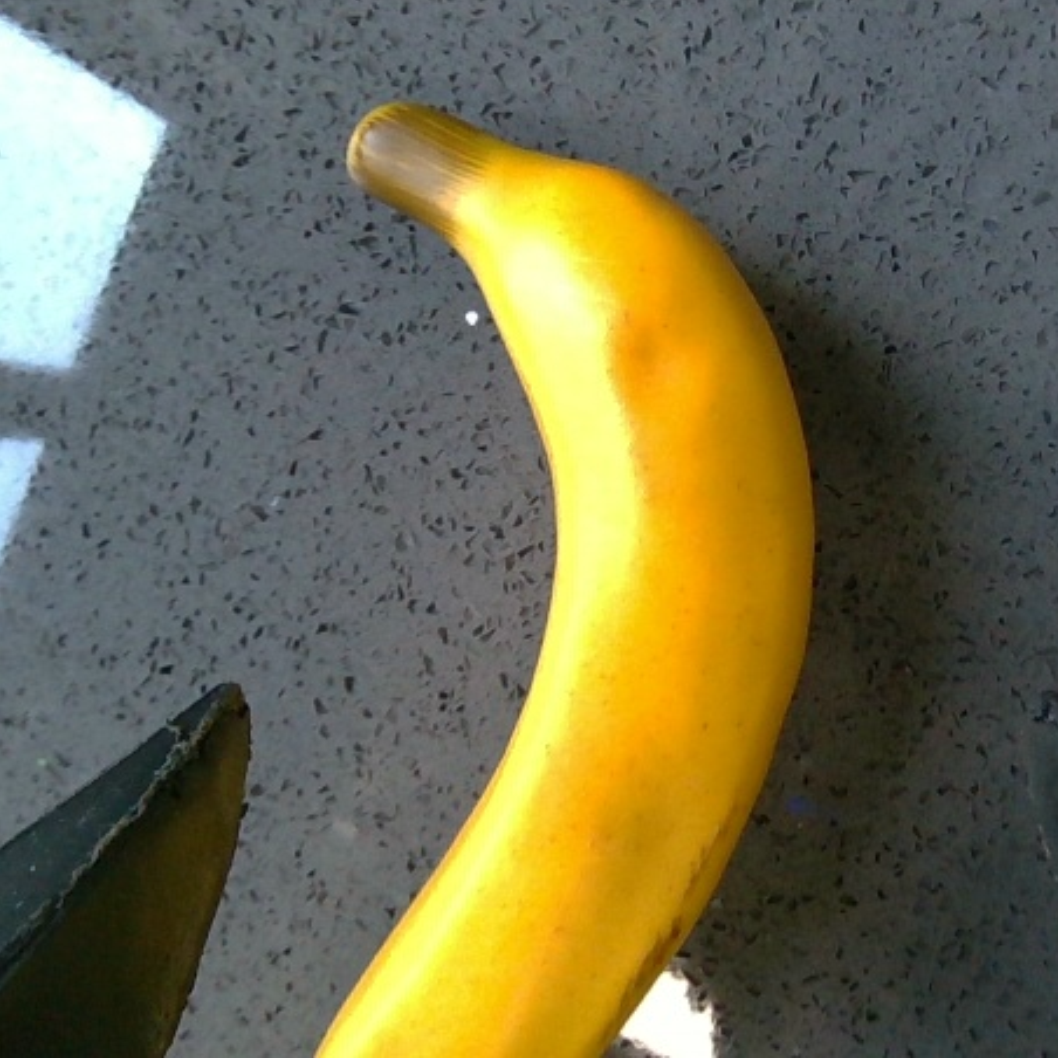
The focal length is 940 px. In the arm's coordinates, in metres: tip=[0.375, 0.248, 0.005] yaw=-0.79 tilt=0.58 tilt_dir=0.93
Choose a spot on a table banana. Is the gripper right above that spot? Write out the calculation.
Table banana: at (584, 869)
Spot straight below the gripper: (636, 680)
Gap right in the image ≈ -0.008 m
Gap up in the image ≈ -0.028 m
Image right, in the arm's axes = (cos(yaw), sin(yaw)) = (cos(-0.79), sin(-0.79)) = (0.704, -0.710)
Image up, in the arm's axes = (-sin(yaw), cos(yaw)) = (0.710, 0.704)
Move = gap right × image right + gap up × image up = -0.008 × (0.704, -0.710) + (-0.028) × (0.710, 0.704) = (-0.026, -0.014) m
Goal = tip + move = (0.375, 0.248) + (-0.026, -0.014) = (0.349, 0.234) m
Length of the move = √((-0.026)² + (-0.014)²) = 0.030 m
Lined up (within 0.02 m)? 0.030 ≥ 0.02, so no
